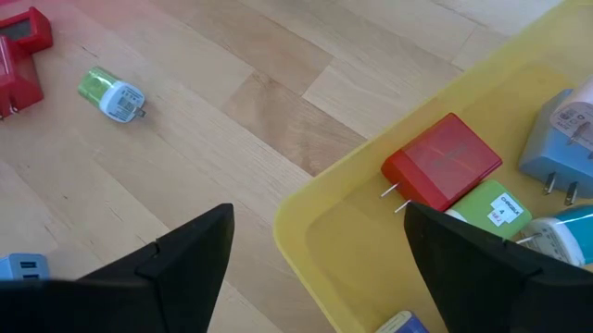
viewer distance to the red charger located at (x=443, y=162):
18cm
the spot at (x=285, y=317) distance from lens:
19cm
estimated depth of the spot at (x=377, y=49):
25cm
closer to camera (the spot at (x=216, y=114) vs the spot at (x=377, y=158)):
The spot at (x=377, y=158)
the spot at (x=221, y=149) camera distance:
23cm
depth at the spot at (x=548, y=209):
20cm
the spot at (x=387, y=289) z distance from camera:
19cm
